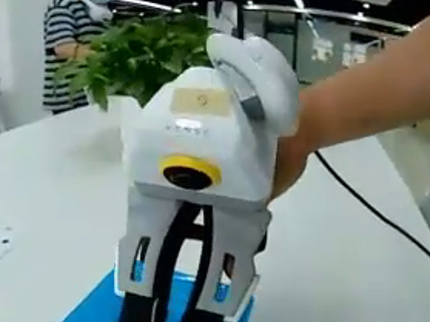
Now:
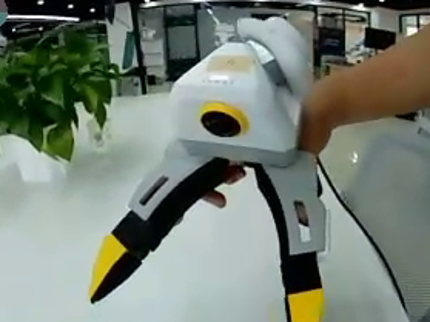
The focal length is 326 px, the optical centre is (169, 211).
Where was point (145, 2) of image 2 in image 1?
[248, 4]
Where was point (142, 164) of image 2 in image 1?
hidden
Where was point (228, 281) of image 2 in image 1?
[311, 257]
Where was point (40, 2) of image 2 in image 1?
out of view
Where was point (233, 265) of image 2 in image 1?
[316, 246]
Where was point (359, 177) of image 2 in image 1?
out of view
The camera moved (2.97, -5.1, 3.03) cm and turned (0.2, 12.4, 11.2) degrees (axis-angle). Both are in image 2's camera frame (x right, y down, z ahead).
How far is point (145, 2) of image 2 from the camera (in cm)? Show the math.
Same point in image 1: (248, 4)
Lens distortion: too large to triangulate
Depth by eye ≈ 516.9 cm
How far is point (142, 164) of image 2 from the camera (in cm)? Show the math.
Same point in image 1: hidden, so can't triangulate
Depth by eye ≈ 75.0 cm
